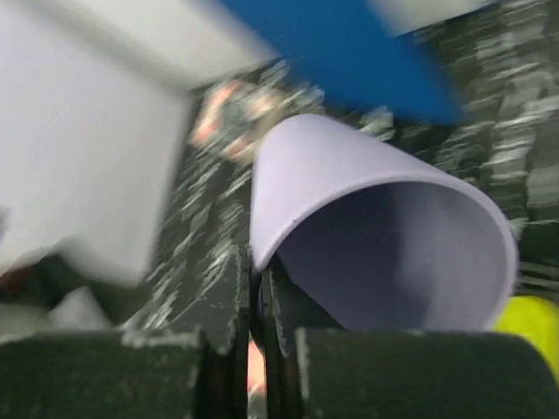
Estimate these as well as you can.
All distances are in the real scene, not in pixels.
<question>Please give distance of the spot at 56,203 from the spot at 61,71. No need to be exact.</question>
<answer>26 centimetres</answer>
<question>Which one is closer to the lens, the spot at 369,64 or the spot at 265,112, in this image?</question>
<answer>The spot at 369,64</answer>
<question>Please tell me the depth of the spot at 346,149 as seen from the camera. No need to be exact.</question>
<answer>15 centimetres</answer>
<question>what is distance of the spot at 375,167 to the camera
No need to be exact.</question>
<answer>12 centimetres</answer>
